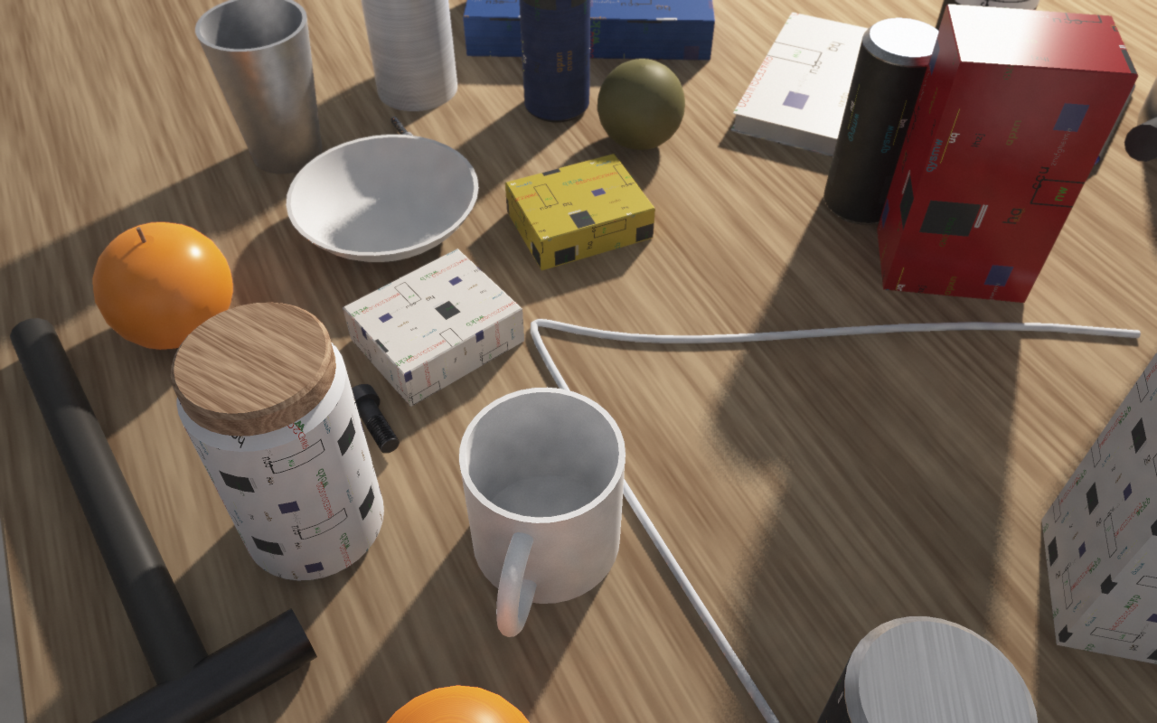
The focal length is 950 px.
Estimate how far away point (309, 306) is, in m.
0.627
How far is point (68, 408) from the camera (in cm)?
53.9
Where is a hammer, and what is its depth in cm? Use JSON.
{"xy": [143, 565], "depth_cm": 47.4}
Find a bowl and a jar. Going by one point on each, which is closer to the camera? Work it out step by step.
Bowl: pixel (382, 197), depth ≈ 69.5 cm
Jar: pixel (280, 437), depth ≈ 40.6 cm
Depths: 40.6 < 69.5
Closer: jar
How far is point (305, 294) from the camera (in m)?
0.635
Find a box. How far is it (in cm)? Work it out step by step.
Pixel: (1000, 148)
Opposite edges: (962, 296), (1051, 12)
Size in the image = √((1051 - 962)² + (296 - 12)²) = 298 px
Physical size ≈ 18.0 cm
Depth = focal length × physical size / size in the image = 950 × 18.0 / 298 = 57.4 cm
